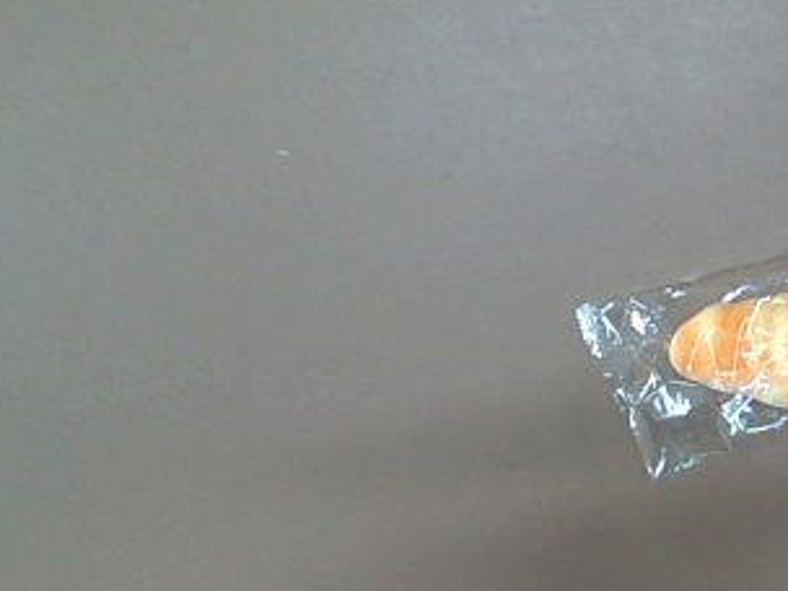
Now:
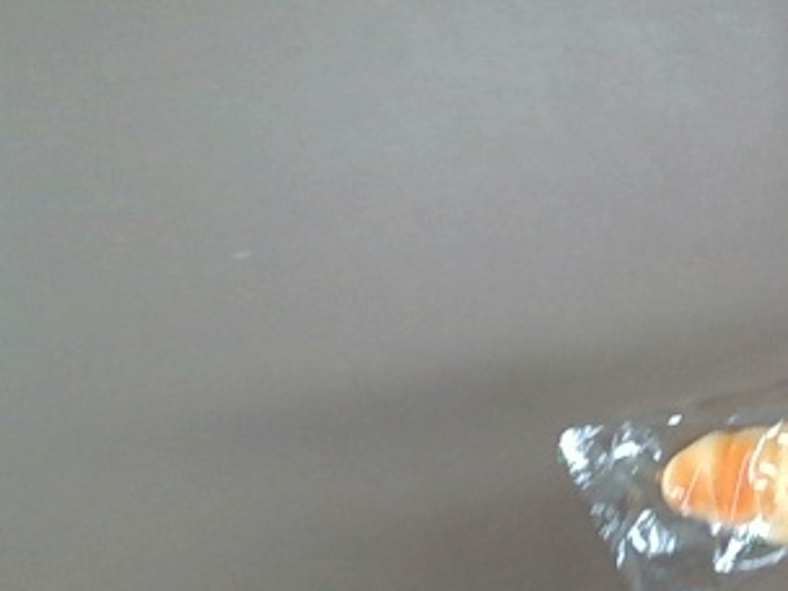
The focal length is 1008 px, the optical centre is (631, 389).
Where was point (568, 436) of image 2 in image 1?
[582, 312]
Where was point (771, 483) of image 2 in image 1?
[767, 345]
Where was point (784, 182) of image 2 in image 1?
[772, 62]
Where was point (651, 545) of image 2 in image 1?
[662, 412]
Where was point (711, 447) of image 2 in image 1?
[712, 315]
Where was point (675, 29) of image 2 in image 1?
out of view
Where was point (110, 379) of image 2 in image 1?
[171, 270]
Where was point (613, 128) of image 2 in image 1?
[610, 18]
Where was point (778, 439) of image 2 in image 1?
[772, 303]
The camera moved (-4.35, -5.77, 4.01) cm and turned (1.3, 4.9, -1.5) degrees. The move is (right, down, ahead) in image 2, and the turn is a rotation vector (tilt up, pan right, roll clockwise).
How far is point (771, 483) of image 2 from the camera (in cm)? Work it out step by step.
Match in image 1: (767, 345)
Lens distortion: small
Corrected for the turn = (767, 345) rotated by (-1.3, -4.9, 1.5) degrees = (681, 371)
Disparity in y = 371 - 483 = -112 px
Pixels from centre = 371 - 389 = -18 px
Depth = (focal length * move down - pixels from centre * move ahead) / disparity = (1008 * (-5.77) - (-18) * 4.01) / (-112) = (-5816.16 - (-72.18)) / (-112) = -5743.98 / (-112) = 51.3 cm
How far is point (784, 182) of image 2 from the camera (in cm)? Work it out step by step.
Match in image 1: (772, 62)
Lens distortion: small
Corrected for the turn = (772, 62) rotated by (-1.3, -4.9, 1.5) degrees = (692, 92)
Disparity in x = 692 - 784 = -92 px
Pixels from centre = 692 - 631 = 61 px
Depth = (focal length * move right - pixels from centre * move ahead) / disparity = (1008 * (-4.35) - 61 * 4.01) / (-92) = (-4384.8 - 244.61) / (-92) = -4629.41 / (-92) = 50.3 cm
